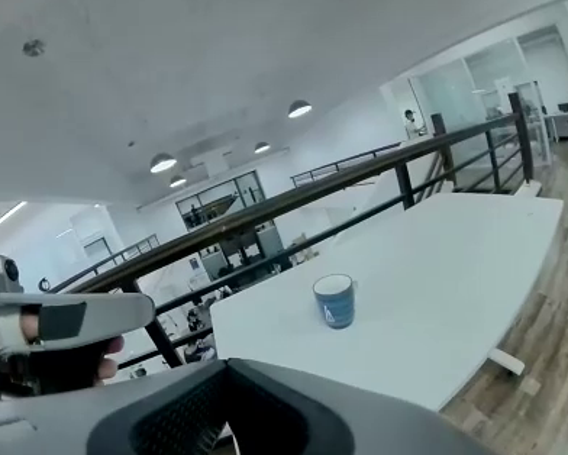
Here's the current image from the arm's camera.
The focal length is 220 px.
Query: The spot at pixel 371,349 is how far from the camera?
1) 0.35 meters
2) 0.86 meters
3) 0.55 meters
4) 0.22 meters
Result: 1
Query: Give me the range from the camera to the spot at pixel 286,320.
1) 0.50 meters
2) 0.84 meters
3) 0.30 meters
Result: 1
Query: For this image, determine the depth of the spot at pixel 406,194.
1) 2.45 meters
2) 5.22 meters
3) 1.15 meters
Result: 3
